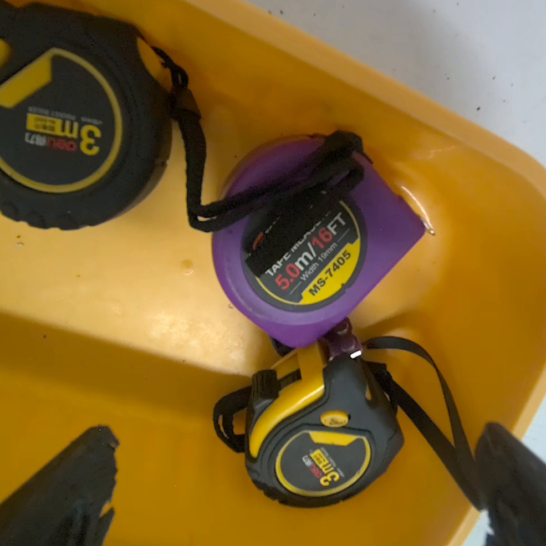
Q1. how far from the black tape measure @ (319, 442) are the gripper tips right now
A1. 5.6 centimetres

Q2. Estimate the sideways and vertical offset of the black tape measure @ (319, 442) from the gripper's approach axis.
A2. right 0.9 centimetres, then down 4.6 centimetres

